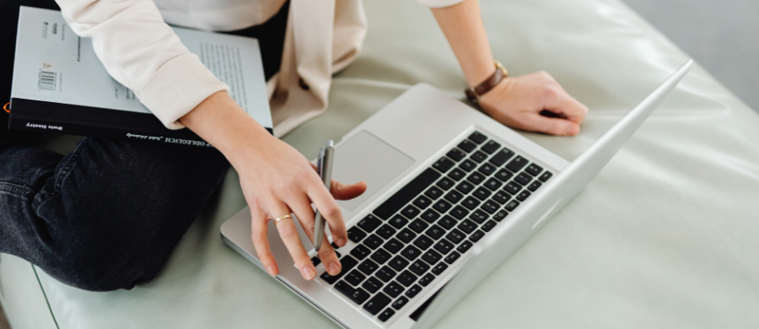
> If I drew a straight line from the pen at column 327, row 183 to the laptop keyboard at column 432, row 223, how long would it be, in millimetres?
Roughly 140 millimetres.
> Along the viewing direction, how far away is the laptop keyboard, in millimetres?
Roughly 801 millimetres from the viewpoint.
